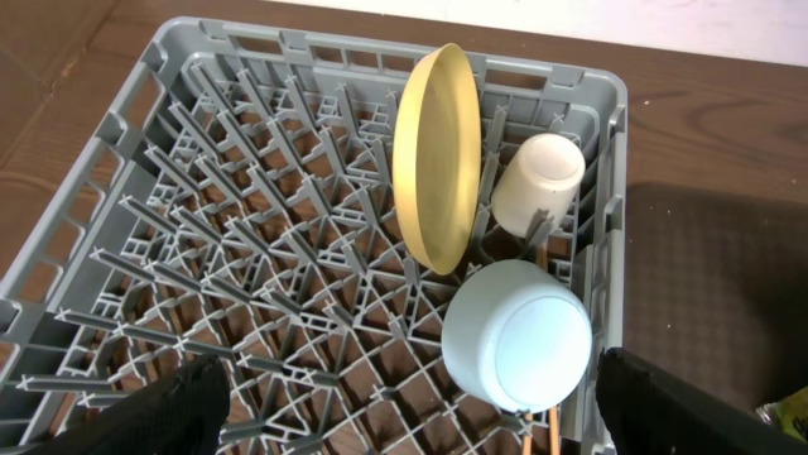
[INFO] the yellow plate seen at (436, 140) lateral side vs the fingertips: Right.
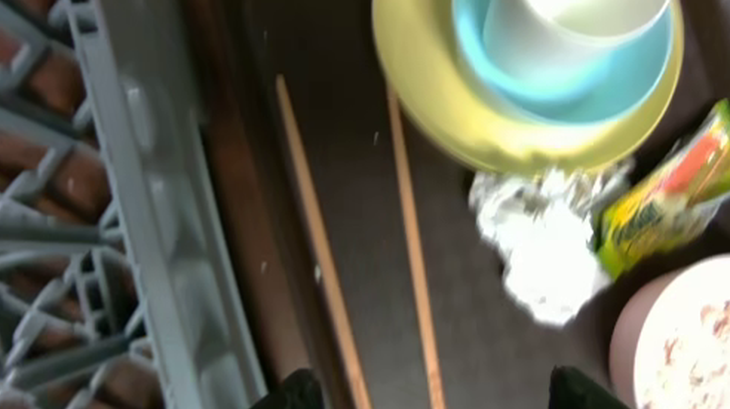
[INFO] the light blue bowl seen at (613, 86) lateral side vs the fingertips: Right.
